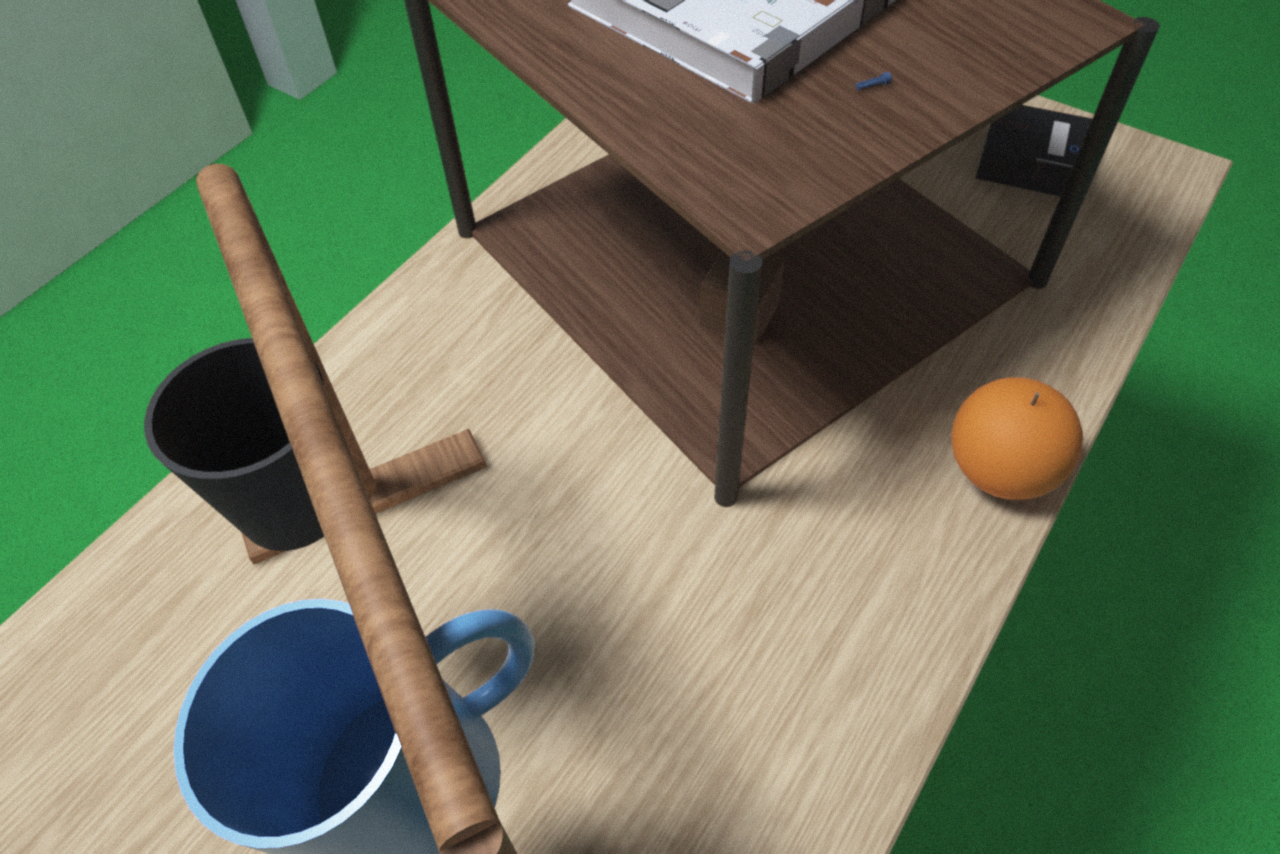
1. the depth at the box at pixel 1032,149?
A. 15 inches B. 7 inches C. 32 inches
C.
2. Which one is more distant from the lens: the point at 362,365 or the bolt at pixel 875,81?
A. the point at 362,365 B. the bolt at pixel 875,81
A.
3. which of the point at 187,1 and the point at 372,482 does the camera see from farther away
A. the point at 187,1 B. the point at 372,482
A.
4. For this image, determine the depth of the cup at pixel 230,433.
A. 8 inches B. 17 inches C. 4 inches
B.
